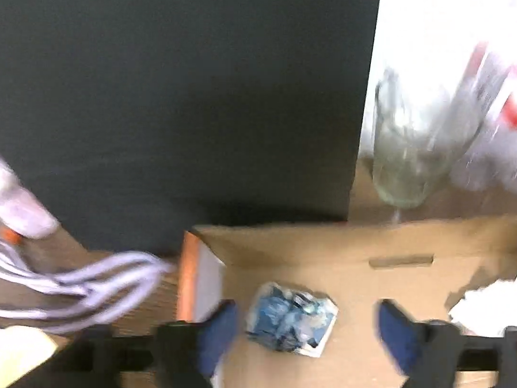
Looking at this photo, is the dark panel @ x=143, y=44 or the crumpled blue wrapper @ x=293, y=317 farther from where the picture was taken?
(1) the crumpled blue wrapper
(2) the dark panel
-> (1)
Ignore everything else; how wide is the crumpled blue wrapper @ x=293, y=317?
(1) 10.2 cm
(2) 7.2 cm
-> (2)
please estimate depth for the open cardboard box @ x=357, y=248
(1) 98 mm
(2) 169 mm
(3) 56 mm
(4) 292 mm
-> (4)
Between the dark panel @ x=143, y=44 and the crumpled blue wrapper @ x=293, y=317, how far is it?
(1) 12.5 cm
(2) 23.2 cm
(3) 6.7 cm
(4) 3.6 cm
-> (2)
